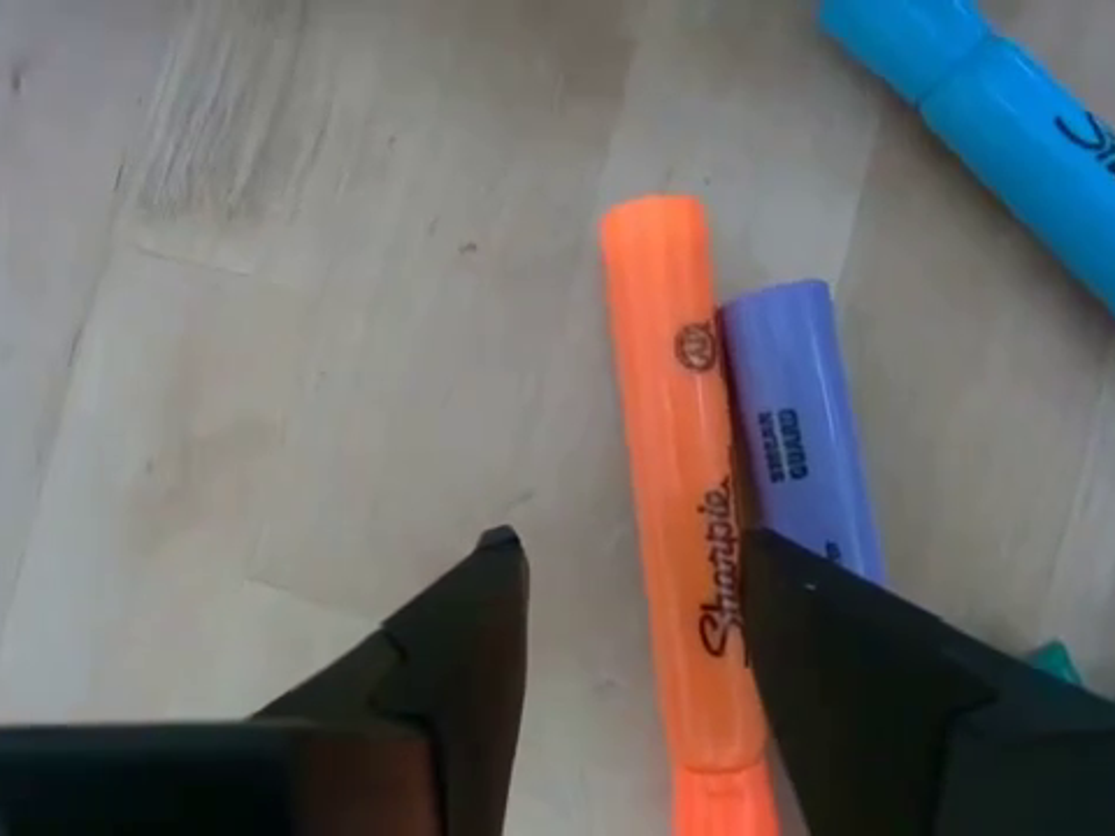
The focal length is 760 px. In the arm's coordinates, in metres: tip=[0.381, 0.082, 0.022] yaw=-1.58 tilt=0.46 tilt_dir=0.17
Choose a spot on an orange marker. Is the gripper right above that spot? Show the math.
Orange marker: pixel (688, 512)
Where the gripper would land: (626, 551)
Offset right in the image: about 0.010 m
Offset up in the image: about 0.006 m
Image right, in the arm's axes = (cos(yaw), sin(yaw)) = (cos(-1.58), sin(-1.58)) = (-0.009, -1.000)
Image up, in the arm's axes = (-sin(yaw), cos(yaw)) = (1.000, -0.009)
Move = offset right * image right + offset up * image up = 0.010 * (-0.009, -1.000) + 0.006 * (1.000, -0.009) = (0.006, -0.010) m
Target = tip + move = (0.381, 0.082) + (0.006, -0.010) = (0.387, 0.072) m
Distance to move = sqrt(0.006^2 + (-0.010)^2) = 0.012 m
Lined up (within 0.02 m)? 0.012 < 0.02, so yes
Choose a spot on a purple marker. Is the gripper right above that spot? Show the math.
Purple marker: pixel (795, 453)
Where the gripper would land: (626, 551)
Offset right in the image: about 0.026 m
Offset up in the image: about 0.015 m
Image right, in the arm's axes = (cos(yaw), sin(yaw)) = (cos(-1.58), sin(-1.58)) = (-0.009, -1.000)
Image up, in the arm's axes = (-sin(yaw), cos(yaw)) = (1.000, -0.009)
Move = offset right * image right + offset up * image up = 0.026 * (-0.009, -1.000) + 0.015 * (1.000, -0.009) = (0.015, -0.026) m
Target = tip + move = (0.381, 0.082) + (0.015, -0.026) = (0.396, 0.056) m
Distance to move = sqrt(0.015^2 + (-0.026)^2) = 0.030 m
Lined up (within 0.02 m)? 0.030 >= 0.02, so no
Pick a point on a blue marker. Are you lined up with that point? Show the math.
Blue marker: pixel (1074, 173)
Where the gripper would land: (626, 551)
Offset right in the image: about 0.068 m
Offset up in the image: about 0.058 m
Image right, in the arm's axes = (cos(yaw), sin(yaw)) = (cos(-1.58), sin(-1.58)) = (-0.009, -1.000)
Image up, in the arm's axes = (-sin(yaw), cos(yaw)) = (1.000, -0.009)
Move = offset right * image right + offset up * image up = 0.068 * (-0.009, -1.000) + 0.058 * (1.000, -0.009) = (0.057, -0.069) m
Target = tip + move = (0.381, 0.082) + (0.057, -0.069) = (0.438, 0.013) m
Distance to move = sqrt(0.057^2 + (-0.069)^2) = 0.089 m
Lined up (within 0.02 m)? 0.089 >= 0.02, so no
